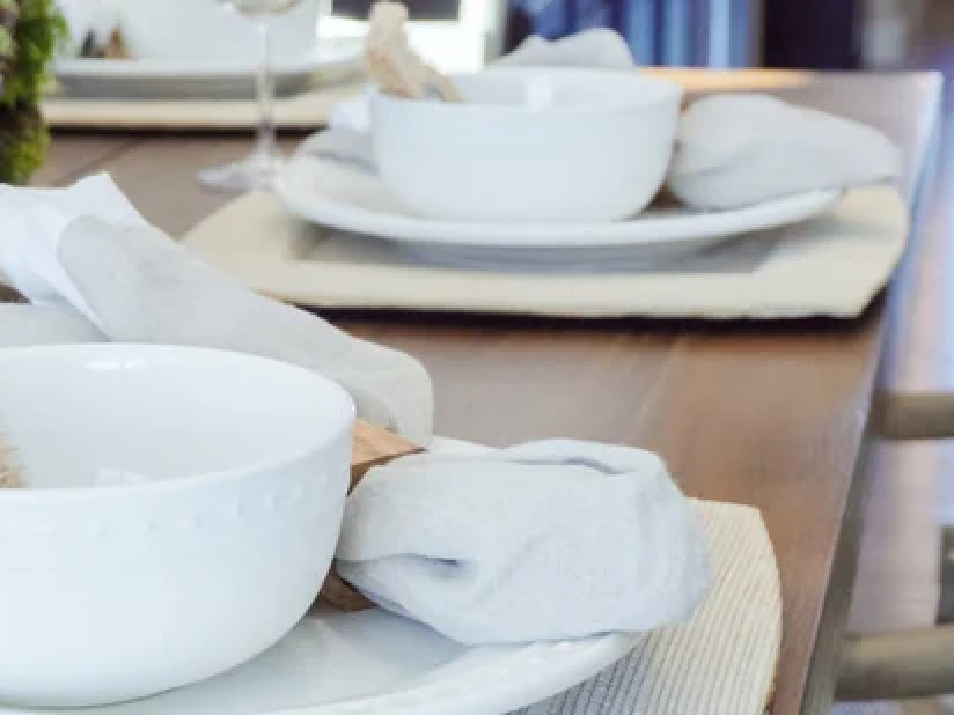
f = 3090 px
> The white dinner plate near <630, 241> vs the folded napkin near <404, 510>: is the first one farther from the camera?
yes
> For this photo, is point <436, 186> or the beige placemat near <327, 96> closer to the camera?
point <436, 186>
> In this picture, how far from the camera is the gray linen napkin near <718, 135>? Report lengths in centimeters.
153.1
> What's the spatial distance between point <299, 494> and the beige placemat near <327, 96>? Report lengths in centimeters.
109.5
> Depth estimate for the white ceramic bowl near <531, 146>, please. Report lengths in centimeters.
146.4
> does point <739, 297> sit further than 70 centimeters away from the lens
yes
